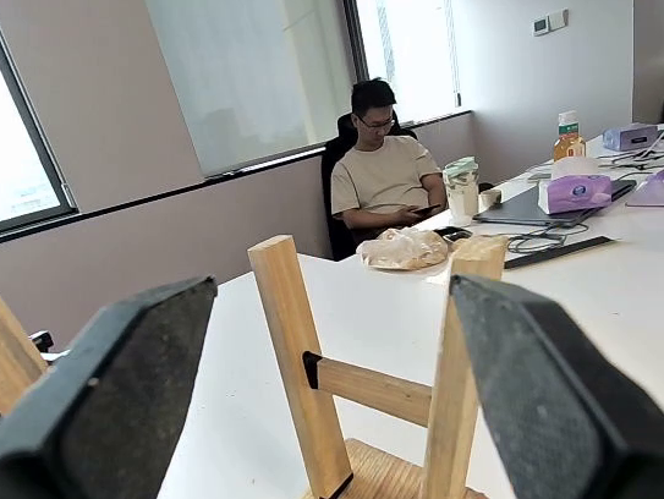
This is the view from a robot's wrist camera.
If I'm looking through this camera, how far away is the point at x=651, y=277? I need it in inches. Roughly is fine. Just the number.

19

What distance is the point at x=476, y=376 from the camera at? I need it in inches. Roughly is fine. Just the number.

3

What's the straight distance from the point at x=124, y=7 over to the point at x=476, y=376? I need it in inches. Roughly is fine. Just the number.

65

Distance of the point at x=352, y=478 from the lens? I need it in inches. Roughly is fine. Just the number.

12

depth from camera for the point at x=124, y=197
I need it in inches. Roughly is fine. Just the number.

54

Camera distance of the point at x=124, y=7? I need it in inches. Roughly is fine. Just the number.

51

How far from the camera would you say the point at x=363, y=399 is? I need it in inches. Roughly is fine. Just the number.

9

